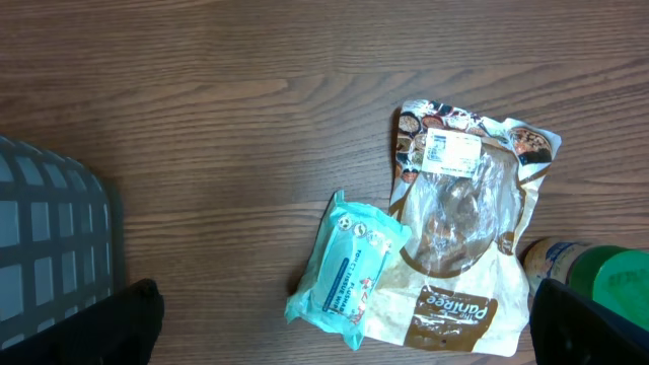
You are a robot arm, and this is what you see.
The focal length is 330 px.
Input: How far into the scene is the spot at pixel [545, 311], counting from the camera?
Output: 0.086m
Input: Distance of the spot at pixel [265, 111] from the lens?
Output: 0.322m
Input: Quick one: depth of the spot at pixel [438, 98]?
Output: 0.329m
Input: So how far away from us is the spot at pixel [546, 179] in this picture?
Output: 0.327m
